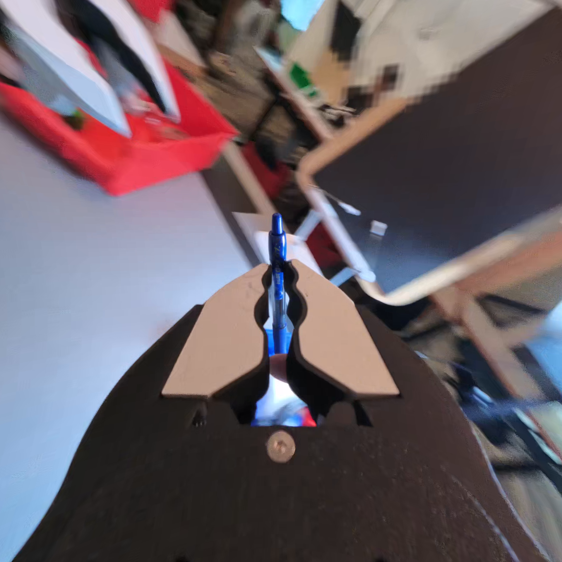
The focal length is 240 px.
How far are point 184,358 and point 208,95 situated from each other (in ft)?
11.089

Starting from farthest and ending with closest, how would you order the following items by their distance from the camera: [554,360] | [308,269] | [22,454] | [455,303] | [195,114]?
[455,303], [195,114], [554,360], [22,454], [308,269]

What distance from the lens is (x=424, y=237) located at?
0.394 meters

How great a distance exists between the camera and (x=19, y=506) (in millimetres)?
175

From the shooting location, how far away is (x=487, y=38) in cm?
314.5

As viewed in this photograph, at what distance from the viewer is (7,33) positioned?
0.120m

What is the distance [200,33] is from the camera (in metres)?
2.960

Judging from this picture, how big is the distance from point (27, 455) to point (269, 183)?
2.033 m

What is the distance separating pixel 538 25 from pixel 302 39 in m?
5.227

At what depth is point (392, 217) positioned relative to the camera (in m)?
0.412

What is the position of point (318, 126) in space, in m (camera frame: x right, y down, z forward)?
(0.264, -1.085, 1.656)

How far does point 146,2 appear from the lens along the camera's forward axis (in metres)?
0.623

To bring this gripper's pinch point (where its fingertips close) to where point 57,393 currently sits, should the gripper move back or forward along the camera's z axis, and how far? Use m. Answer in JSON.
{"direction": "forward", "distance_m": 0.073}

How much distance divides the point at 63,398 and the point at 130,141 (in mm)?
438

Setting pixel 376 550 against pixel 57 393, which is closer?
pixel 376 550

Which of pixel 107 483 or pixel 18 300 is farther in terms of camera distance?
pixel 18 300

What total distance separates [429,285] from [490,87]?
33.4 centimetres

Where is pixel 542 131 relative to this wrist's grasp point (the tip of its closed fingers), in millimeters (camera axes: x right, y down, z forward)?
(392, -215, 209)

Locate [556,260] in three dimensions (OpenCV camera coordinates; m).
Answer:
(2.078, -0.158, 1.776)

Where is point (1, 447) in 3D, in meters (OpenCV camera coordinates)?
(-0.217, 0.130, 0.183)

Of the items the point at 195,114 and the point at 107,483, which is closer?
the point at 107,483

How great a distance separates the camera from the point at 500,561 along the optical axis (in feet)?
0.118

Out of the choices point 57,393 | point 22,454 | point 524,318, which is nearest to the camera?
point 22,454

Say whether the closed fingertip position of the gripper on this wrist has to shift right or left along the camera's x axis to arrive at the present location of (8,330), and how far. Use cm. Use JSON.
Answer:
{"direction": "left", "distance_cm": 25.2}

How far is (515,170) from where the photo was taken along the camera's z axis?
0.360 meters

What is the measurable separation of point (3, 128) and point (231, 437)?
0.496m

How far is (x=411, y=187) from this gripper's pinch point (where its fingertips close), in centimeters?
37.9
